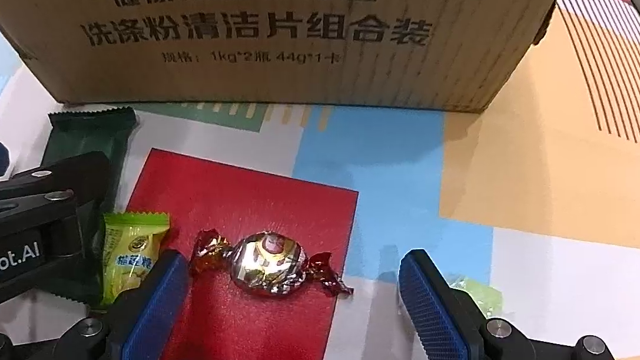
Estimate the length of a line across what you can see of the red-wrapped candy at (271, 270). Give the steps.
Actual size ~ 2.2 cm
Opposite edges: (271, 295), (273, 232)
Apparent size = sqrt((273 - 271)**2 + (295 - 232)**2) = 63 px
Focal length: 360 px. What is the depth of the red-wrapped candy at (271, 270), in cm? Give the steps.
Depth = focal length * actual size / apparent size = 360 * 2.2 / 63 = 12.6 cm
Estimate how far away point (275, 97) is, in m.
0.163
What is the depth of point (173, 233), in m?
0.143
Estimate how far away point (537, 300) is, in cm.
12.0
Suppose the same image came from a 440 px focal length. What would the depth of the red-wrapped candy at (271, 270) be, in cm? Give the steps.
Depth = focal length * actual size / apparent size = 440 * 2.2 / 63 = 15.4 cm
